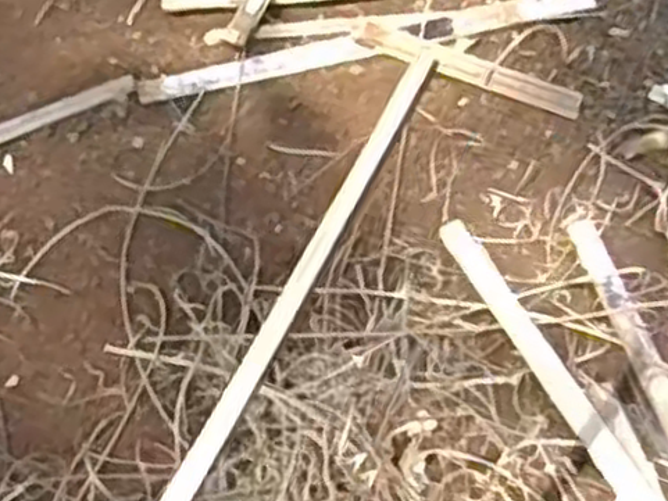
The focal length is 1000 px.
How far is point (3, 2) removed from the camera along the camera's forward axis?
1158 millimetres

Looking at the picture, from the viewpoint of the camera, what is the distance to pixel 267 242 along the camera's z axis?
994 mm

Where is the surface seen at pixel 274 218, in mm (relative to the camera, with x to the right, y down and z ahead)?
(-60, -32, 1006)

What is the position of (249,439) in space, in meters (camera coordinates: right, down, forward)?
(-0.074, 0.166, 0.874)

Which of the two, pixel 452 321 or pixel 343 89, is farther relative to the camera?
pixel 343 89

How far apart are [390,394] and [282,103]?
341 millimetres

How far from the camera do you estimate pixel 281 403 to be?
0.88 metres

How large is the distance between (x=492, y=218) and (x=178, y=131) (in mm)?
336

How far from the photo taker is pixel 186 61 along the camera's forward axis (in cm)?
107.9

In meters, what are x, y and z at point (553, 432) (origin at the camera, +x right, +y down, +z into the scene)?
(0.196, 0.163, 0.883)

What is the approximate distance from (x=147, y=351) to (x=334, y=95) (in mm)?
330

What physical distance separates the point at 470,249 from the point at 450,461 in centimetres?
21.6

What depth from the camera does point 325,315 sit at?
0.93 meters

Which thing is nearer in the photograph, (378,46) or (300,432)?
(300,432)

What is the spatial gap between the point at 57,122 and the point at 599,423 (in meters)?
0.62

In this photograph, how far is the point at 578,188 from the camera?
1.00m

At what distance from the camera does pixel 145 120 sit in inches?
41.18

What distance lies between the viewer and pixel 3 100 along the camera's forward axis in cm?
108.8

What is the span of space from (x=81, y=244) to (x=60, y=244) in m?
0.02

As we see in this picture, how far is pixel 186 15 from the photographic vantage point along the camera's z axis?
110.7cm
